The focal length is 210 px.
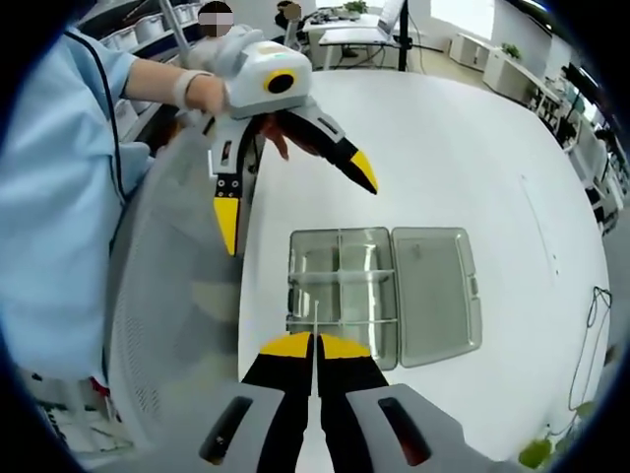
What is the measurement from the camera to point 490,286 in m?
0.221

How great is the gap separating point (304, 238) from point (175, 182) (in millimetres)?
193

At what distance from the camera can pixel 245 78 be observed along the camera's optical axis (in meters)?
0.114

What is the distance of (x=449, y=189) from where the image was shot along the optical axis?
29.1 centimetres

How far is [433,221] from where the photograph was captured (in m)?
0.274

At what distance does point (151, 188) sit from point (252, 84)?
0.186 m

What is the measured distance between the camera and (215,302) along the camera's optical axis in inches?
10.82

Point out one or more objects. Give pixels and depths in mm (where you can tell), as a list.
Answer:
- box (379, 295): 244 mm
- mesh chair (177, 315)

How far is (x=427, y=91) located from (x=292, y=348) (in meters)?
0.688

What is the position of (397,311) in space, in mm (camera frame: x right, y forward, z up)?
(85, 198, -74)

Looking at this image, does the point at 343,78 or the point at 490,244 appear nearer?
the point at 490,244

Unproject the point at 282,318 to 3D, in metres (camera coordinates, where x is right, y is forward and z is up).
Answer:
(-0.043, 0.249, -0.099)

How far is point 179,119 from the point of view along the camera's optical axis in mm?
1375

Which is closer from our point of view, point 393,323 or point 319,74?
point 393,323

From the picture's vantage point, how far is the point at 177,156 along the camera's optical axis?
0.222 m

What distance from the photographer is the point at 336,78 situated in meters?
0.487

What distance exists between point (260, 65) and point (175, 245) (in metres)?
0.236

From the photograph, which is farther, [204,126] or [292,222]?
[204,126]
